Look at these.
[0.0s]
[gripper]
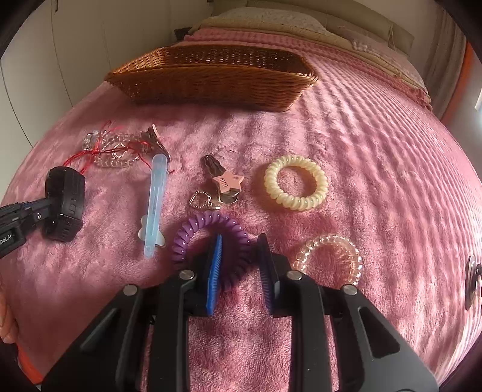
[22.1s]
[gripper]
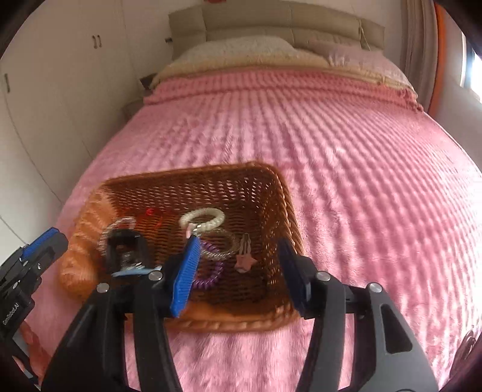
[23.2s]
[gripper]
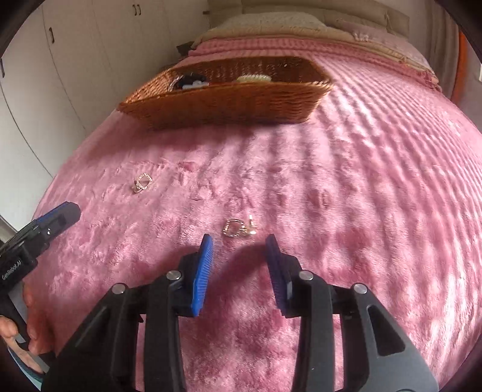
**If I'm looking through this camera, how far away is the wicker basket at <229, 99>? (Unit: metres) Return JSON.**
{"result_m": 0.184}

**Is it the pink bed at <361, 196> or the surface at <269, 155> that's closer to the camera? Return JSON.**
{"result": "pink bed at <361, 196>"}

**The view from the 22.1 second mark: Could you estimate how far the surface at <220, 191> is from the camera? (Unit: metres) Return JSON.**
{"result_m": 0.246}

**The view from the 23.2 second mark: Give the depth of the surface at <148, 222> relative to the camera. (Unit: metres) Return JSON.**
{"result_m": 0.151}

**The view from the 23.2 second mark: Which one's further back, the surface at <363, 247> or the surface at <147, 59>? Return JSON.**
{"result": "surface at <147, 59>"}

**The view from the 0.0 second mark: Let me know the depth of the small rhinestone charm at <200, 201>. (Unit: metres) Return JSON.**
{"result_m": 0.136}

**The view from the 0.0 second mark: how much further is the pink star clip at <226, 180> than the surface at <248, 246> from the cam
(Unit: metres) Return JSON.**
{"result_m": 0.025}

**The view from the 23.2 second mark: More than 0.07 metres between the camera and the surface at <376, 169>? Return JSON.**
{"result": true}

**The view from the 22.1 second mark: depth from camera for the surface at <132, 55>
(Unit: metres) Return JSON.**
{"result_m": 1.181}

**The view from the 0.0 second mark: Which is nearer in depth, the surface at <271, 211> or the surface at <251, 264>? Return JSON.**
{"result": "surface at <251, 264>"}

